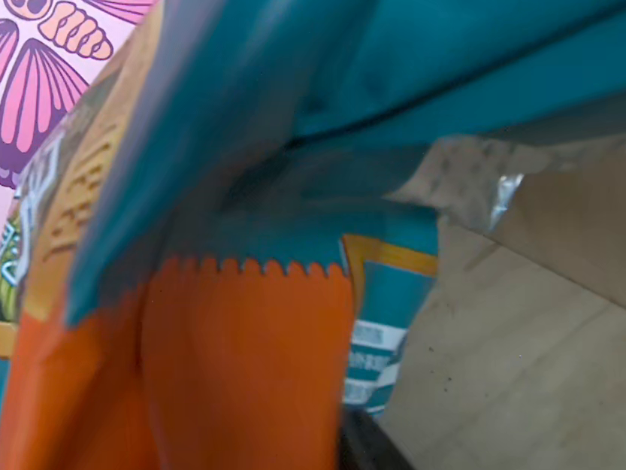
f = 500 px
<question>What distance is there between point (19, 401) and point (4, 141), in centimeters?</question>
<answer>I get 36.2 centimeters.</answer>
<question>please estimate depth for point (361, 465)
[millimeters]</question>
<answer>It's 84 millimeters away.</answer>
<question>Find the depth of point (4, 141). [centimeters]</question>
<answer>Roughly 34.6 centimeters from the viewpoint.</answer>
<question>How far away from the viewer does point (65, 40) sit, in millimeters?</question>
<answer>The camera is 341 millimeters from point (65, 40).</answer>
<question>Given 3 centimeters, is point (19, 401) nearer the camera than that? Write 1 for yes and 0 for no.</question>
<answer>0</answer>
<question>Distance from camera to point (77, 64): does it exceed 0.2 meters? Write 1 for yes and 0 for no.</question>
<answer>1</answer>
